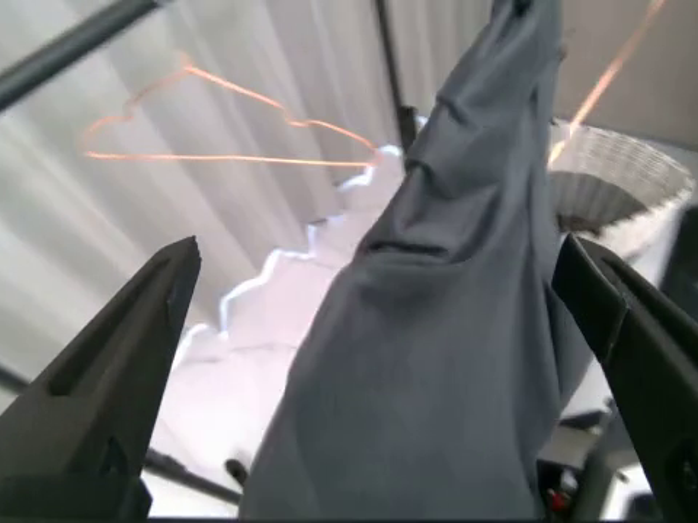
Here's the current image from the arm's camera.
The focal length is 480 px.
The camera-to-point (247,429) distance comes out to 136 centimetres.
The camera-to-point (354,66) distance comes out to 158 centimetres.
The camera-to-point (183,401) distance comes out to 147 centimetres.
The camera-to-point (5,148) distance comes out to 96 centimetres.
